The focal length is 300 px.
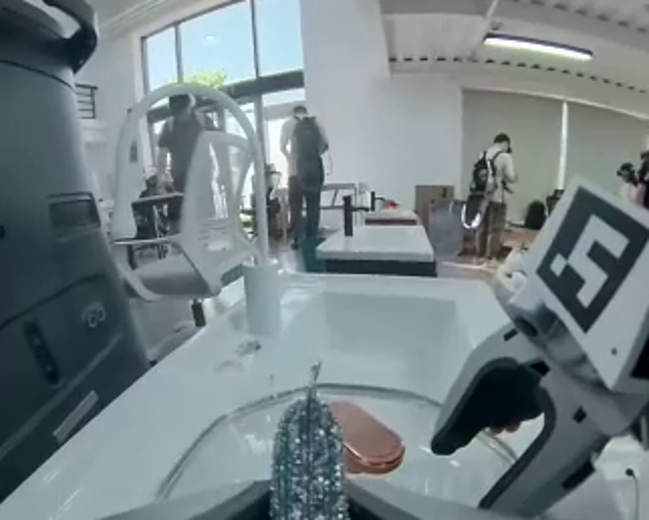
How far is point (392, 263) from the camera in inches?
42.80

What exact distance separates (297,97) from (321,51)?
84.2 centimetres

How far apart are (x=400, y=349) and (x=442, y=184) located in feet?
15.12

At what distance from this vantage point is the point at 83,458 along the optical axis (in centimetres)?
17.9

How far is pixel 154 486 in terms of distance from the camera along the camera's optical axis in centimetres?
17.6

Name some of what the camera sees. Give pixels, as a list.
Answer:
- silvery mesh scrubber (309, 496)

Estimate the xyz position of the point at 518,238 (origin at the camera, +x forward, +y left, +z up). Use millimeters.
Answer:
(4231, -2918, 409)

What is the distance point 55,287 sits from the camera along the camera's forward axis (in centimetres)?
31.3

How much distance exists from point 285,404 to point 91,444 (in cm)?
20.8

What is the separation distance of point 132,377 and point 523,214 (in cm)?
548.6

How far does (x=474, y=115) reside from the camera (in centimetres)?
440.0

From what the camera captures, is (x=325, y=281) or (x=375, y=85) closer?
(x=325, y=281)

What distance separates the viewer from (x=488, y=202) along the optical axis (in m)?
4.19

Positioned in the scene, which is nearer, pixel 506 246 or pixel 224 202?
pixel 224 202

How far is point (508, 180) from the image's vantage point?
4172 millimetres

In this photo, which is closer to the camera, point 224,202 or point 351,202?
point 224,202

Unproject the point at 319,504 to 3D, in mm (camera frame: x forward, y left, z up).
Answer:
(64, 0, -66)

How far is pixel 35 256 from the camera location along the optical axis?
0.28 metres
